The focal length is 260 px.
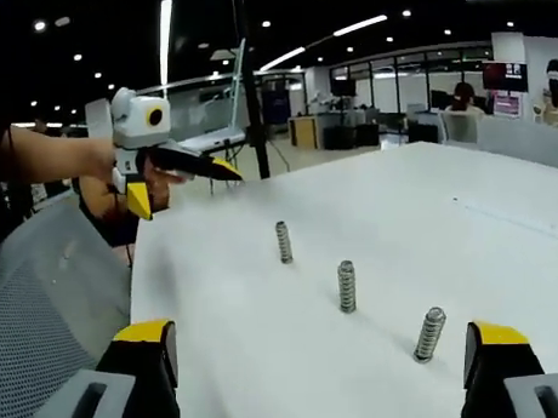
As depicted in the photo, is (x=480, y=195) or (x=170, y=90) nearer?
(x=480, y=195)

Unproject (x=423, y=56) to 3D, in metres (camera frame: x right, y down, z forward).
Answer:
(3.123, -3.508, 4.354)

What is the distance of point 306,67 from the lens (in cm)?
569.0

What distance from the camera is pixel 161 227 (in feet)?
1.845

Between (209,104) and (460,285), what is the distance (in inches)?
236.20

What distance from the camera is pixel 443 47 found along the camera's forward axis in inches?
157.50

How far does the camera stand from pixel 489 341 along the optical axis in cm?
8.1

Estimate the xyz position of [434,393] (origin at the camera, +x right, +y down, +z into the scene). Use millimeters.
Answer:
(112, 141, 129)

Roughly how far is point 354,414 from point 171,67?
639.9cm

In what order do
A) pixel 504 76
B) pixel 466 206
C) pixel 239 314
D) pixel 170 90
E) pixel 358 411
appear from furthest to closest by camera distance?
pixel 170 90 → pixel 504 76 → pixel 466 206 → pixel 239 314 → pixel 358 411

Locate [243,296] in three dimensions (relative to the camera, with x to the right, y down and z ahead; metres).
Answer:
(-0.045, 0.104, 0.294)

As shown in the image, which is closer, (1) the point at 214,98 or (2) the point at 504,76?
(2) the point at 504,76

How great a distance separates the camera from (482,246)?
11.05 inches

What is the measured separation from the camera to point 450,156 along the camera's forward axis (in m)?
0.801

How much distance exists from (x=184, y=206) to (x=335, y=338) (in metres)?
0.577

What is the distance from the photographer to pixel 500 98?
2.129m

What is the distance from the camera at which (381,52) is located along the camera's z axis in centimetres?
495.4

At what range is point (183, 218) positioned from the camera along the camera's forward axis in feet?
1.937

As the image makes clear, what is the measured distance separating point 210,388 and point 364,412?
127mm

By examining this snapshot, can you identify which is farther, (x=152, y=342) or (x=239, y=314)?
(x=239, y=314)

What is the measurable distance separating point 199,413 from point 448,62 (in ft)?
20.858

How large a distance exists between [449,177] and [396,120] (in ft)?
18.083

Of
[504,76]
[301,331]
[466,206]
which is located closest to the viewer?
[301,331]
